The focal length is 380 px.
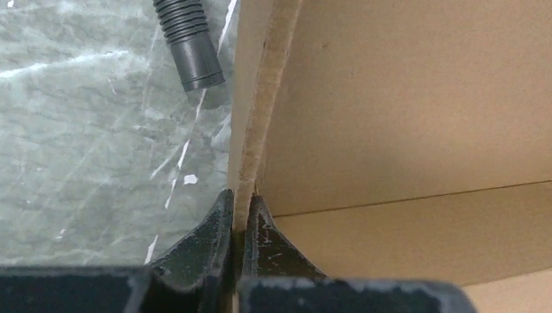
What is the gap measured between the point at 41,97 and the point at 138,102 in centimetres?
4.8

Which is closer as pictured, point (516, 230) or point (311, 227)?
point (311, 227)

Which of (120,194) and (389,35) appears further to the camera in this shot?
(120,194)

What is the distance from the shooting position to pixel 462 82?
17.9 cm

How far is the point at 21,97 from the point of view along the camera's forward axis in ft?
0.62

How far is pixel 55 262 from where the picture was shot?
0.20 metres

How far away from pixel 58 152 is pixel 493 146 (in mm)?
238

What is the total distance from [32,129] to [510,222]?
0.28 metres

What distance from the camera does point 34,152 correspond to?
0.19 meters

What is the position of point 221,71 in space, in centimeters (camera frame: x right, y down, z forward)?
(-3.2, -5.0, 22.5)

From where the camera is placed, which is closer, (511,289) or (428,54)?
(428,54)

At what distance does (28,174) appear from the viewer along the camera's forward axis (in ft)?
0.63

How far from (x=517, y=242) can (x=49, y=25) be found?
282mm

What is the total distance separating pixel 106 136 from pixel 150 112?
0.03 m

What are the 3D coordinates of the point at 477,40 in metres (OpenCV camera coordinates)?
(0.086, -0.050, 0.166)

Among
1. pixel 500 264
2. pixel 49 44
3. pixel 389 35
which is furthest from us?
pixel 500 264

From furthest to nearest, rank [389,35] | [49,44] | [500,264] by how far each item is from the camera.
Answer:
[500,264]
[49,44]
[389,35]

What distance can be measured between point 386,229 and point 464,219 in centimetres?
5.2

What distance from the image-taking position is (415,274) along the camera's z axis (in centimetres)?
19.9

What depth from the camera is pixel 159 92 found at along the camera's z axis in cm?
21.3

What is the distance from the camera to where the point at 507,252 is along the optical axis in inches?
8.58

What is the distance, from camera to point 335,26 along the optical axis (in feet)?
0.47

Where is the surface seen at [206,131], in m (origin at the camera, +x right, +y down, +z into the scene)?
(-0.041, -0.015, 0.226)
